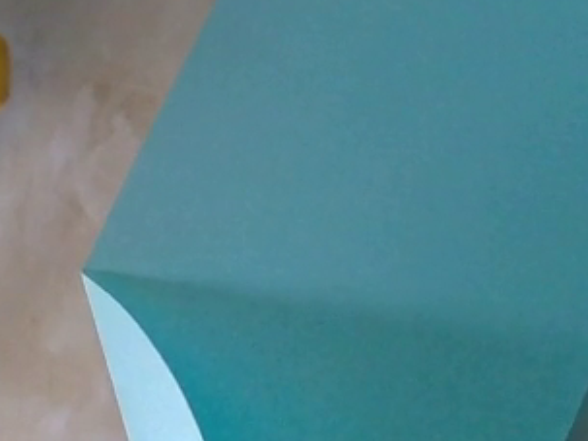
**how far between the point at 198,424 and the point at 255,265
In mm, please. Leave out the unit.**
32

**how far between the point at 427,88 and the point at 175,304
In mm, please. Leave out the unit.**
65

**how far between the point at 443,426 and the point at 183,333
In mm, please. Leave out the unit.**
50

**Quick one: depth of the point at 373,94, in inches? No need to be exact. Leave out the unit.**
6

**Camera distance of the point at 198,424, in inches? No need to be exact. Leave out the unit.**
5

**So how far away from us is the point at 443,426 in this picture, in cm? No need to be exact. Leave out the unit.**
13

